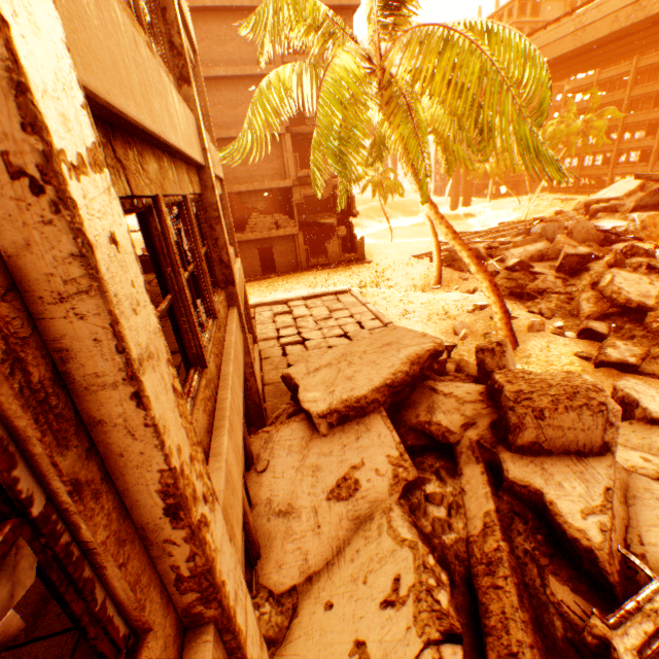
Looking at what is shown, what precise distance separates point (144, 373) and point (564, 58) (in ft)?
177

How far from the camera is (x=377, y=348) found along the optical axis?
21.9 ft

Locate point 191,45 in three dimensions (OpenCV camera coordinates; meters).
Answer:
(-3.41, -6.99, 8.12)

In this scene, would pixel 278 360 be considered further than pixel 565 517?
Yes

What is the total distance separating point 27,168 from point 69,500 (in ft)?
3.04

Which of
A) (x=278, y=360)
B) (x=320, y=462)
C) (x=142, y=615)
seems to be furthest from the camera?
(x=278, y=360)

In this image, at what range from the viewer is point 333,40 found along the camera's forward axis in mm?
8555

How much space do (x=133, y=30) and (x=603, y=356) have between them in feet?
36.5

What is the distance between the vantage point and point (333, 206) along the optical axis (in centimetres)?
3139

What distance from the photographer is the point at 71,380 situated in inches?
40.9

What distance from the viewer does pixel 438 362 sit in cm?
846

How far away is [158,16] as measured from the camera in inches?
168

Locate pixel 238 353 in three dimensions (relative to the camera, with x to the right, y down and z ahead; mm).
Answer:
(-1361, 361, 4922)

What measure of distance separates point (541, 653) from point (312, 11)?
448 inches

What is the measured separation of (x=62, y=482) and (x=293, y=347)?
36.7 ft

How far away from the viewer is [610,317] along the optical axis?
11.1 m

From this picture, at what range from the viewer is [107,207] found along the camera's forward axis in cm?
110

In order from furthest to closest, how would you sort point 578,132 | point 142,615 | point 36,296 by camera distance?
point 578,132
point 142,615
point 36,296

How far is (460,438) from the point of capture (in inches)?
192

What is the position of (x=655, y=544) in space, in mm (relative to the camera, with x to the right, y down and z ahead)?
(3336, 2198, 3373)

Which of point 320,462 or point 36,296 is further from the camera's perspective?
point 320,462

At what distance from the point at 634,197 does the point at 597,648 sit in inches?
1381

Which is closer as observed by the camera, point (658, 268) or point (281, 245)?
point (658, 268)
